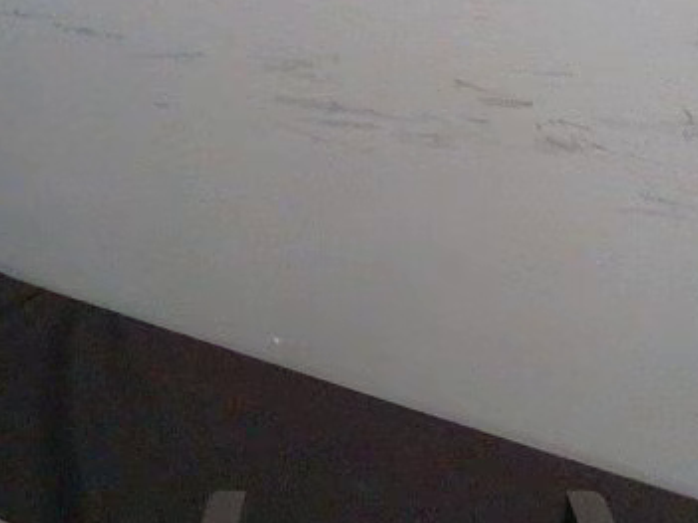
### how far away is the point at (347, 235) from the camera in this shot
43.0 cm, roughly.

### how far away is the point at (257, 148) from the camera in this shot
43.5 cm, roughly.

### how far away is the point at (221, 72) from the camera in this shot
42.9 cm, roughly.

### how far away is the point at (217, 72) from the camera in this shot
43.0 cm, roughly.

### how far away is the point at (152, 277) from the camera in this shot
49.8 cm, roughly.

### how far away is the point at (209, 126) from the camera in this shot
44.4 cm, roughly.

